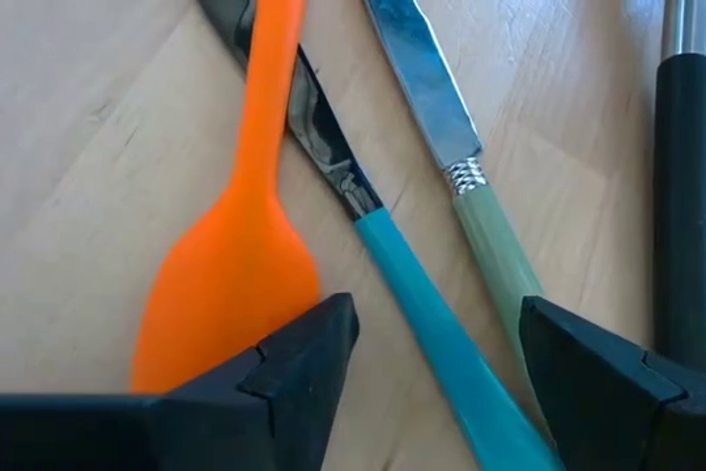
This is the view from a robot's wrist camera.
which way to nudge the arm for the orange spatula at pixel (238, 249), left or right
left

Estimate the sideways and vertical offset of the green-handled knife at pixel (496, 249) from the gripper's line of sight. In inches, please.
right: 0.6 inches, up: 0.7 inches

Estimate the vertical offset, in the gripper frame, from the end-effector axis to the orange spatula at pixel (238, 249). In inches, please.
up: 0.8 inches

